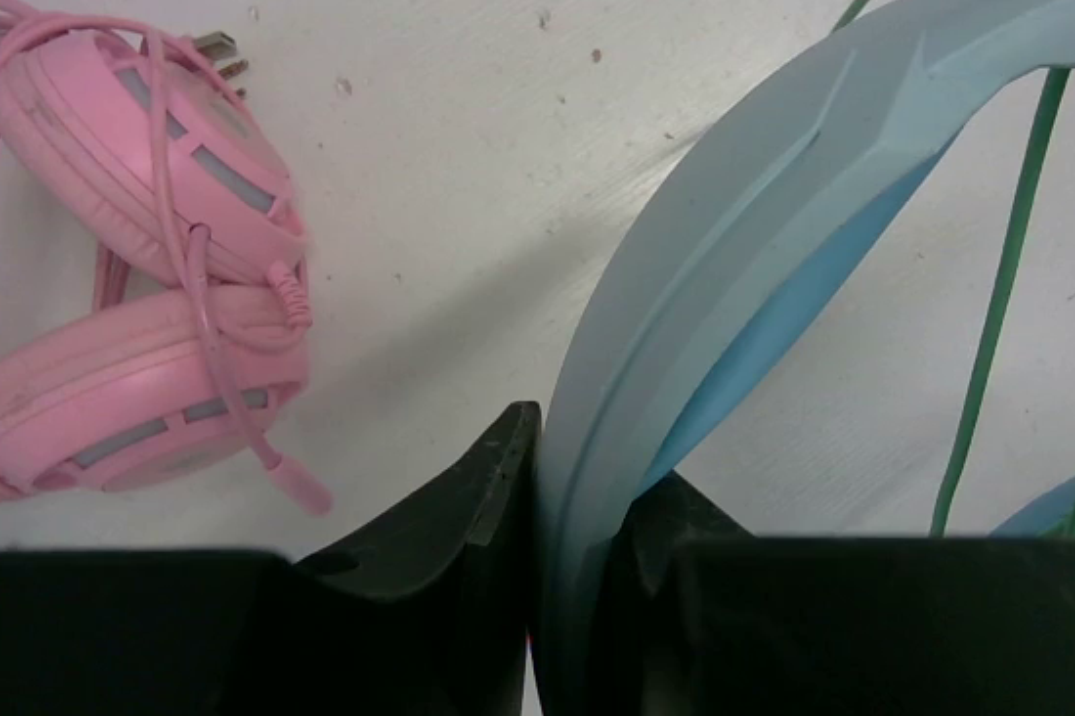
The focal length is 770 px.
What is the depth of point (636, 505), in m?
0.092
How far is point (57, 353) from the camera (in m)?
0.220
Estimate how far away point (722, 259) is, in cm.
8.1
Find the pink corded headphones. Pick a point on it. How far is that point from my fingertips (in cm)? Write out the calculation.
Where the fingertips would meet: pixel (571, 421), depth: about 14.9 cm
Pink corded headphones: pixel (155, 386), depth: about 22.6 cm
Forward = object depth - fingertip depth = 22.6 - 14.9 = 7.7 cm
Right of the fingertips: about -12.7 cm
Down from the fingertips: about -0.2 cm
Distance = sqrt(forward^2 + right^2 + down^2) = sqrt(7.7^2 + (-12.7)^2 + (-0.2)^2) = 14.9 cm
